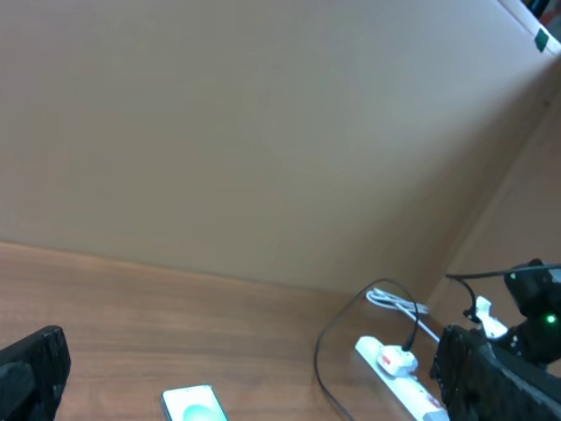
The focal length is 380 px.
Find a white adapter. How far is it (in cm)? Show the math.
Location: (396, 360)
Edges: (378, 351), (412, 370)
Size in pixels = √((412 − 378)² + (370 − 351)²) = 39 px
True size ≈ 6.3 cm
Distance from the camera = focal length × true size ÷ size in pixels = 380 × 6.3 ÷ 39 = 61.4 cm
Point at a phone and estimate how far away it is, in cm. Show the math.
Location: (191, 402)
Edges: (163, 402), (217, 402)
Size in pixels = 217 − 163 = 54 px
True size ≈ 6.6 cm
Distance from the camera = focal length × true size ÷ size in pixels = 380 × 6.6 ÷ 54 = 46.4 cm
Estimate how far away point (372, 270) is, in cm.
95.2
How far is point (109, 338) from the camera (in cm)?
49.8
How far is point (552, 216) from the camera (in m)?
0.866
